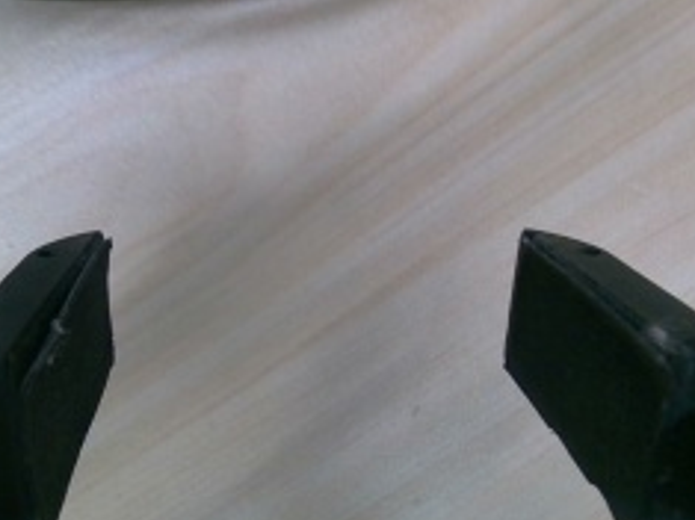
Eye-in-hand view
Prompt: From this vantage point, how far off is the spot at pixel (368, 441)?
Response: 6.6 inches

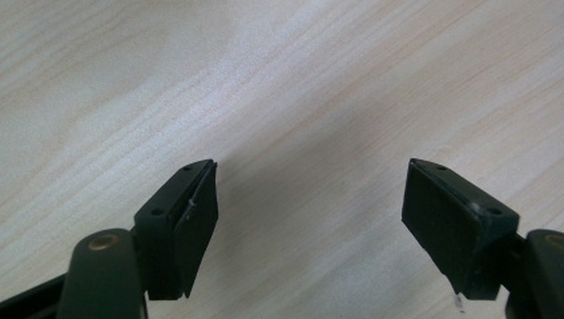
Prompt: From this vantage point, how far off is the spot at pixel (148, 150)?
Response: 4.5 inches

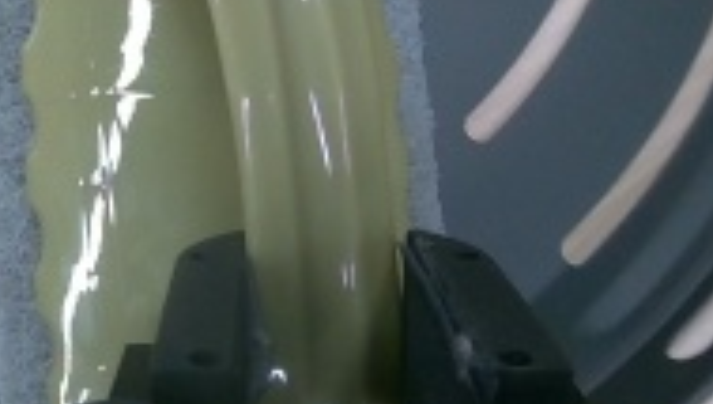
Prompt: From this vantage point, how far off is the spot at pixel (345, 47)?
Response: 4.3 inches

